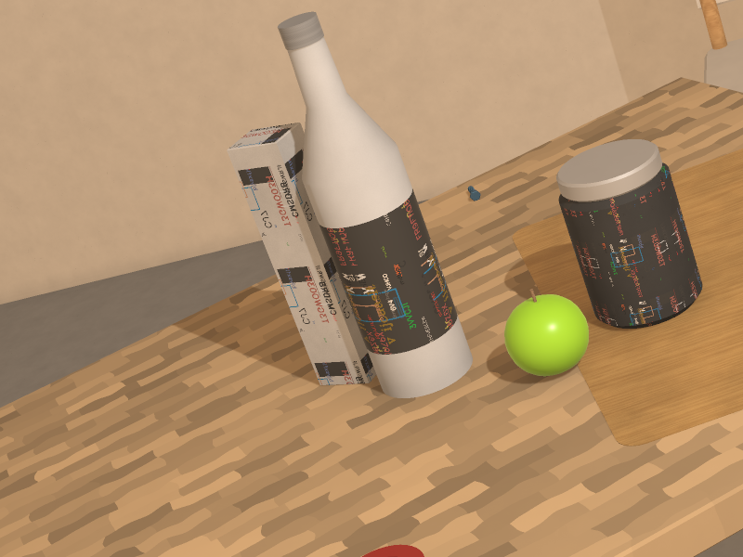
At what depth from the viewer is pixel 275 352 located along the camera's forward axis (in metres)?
1.454

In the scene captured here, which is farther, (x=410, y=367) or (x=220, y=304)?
(x=220, y=304)

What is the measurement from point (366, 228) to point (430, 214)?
402 millimetres

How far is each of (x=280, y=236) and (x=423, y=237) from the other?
4.68 inches

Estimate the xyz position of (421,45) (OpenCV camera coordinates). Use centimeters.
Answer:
(12.1, -56.5, 404.0)

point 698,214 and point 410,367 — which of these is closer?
point 410,367

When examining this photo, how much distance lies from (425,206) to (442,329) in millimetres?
394

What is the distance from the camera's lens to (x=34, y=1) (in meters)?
4.180

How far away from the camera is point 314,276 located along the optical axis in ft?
4.278

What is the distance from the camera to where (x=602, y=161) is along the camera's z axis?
1.249 meters

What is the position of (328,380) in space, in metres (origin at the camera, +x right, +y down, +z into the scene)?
(-0.035, 0.083, 1.354)

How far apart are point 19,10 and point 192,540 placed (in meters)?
3.212

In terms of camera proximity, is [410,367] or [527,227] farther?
[527,227]

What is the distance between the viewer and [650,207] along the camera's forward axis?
1.220 m

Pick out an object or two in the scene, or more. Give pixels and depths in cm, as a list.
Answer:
- jar (629, 234): 122.3 cm

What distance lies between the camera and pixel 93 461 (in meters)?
1.377

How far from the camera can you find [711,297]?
126.8 cm

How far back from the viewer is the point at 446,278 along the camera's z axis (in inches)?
58.02
